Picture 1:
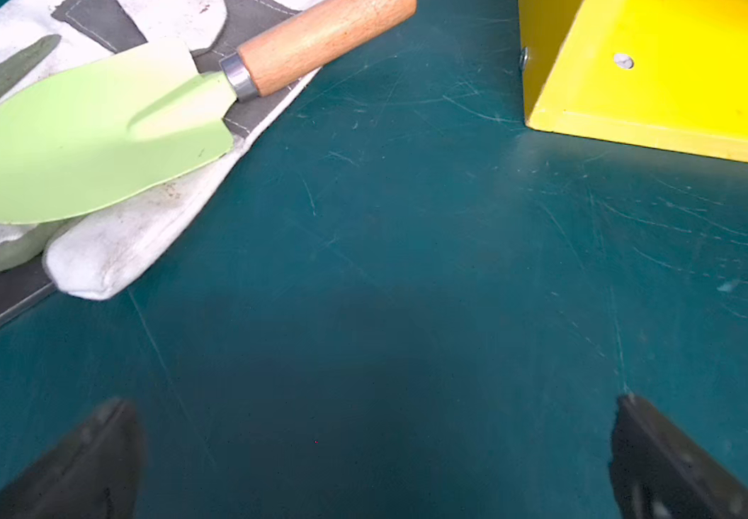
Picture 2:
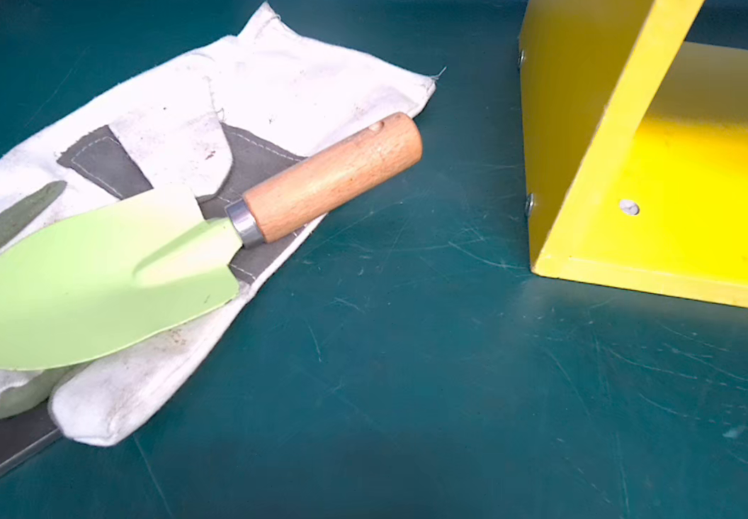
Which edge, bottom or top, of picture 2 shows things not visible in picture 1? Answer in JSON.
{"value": "top"}

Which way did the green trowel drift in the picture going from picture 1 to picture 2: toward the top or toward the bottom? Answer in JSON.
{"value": "toward the bottom"}

